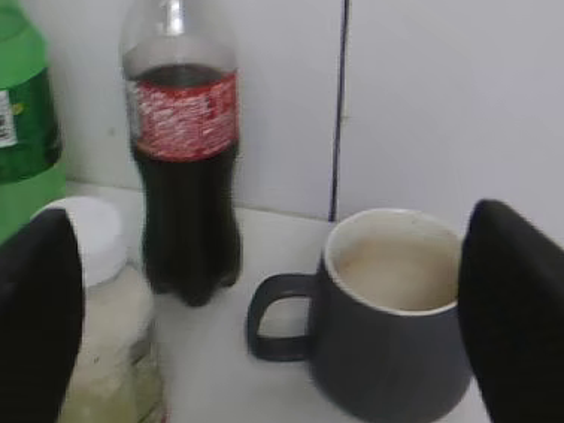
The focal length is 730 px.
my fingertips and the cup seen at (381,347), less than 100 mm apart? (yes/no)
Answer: No
